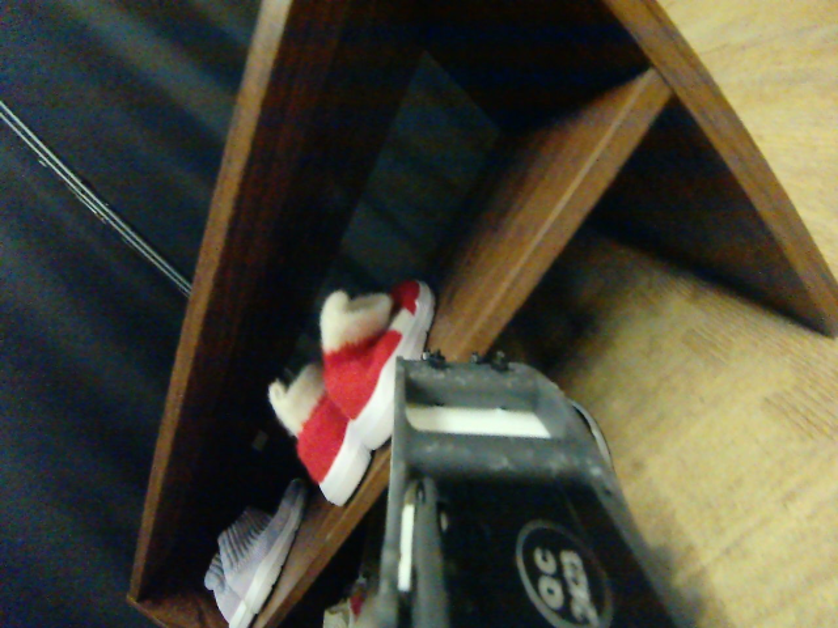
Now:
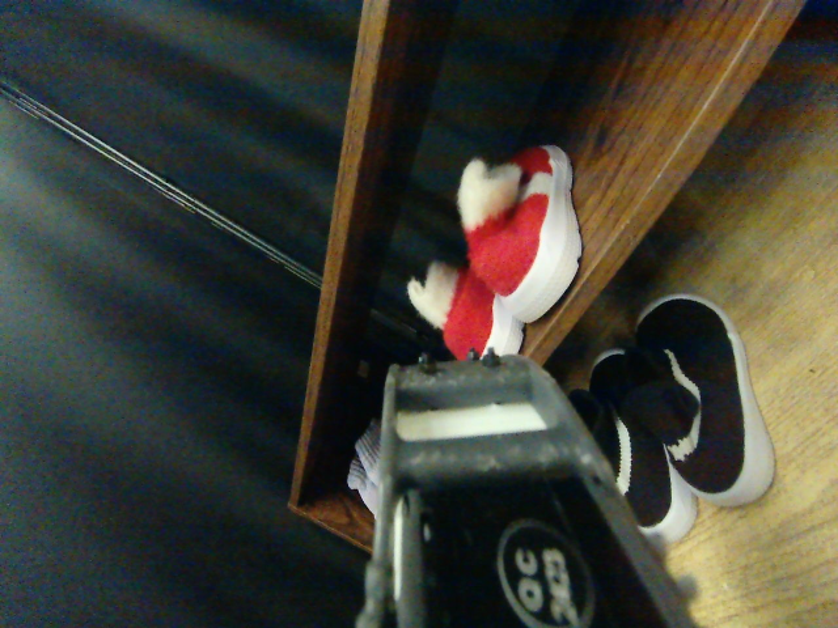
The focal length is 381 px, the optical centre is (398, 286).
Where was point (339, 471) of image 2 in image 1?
[196, 567]
